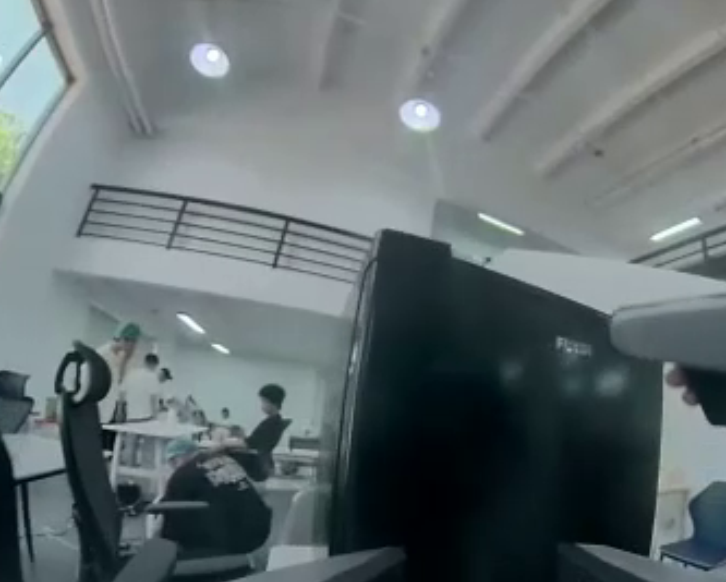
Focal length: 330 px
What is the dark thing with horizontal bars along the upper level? It is a metal railing.
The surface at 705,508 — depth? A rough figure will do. about 0.9 m
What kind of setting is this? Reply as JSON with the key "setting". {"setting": "indoor office or workshop"}
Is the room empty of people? No, there are several people in the room.
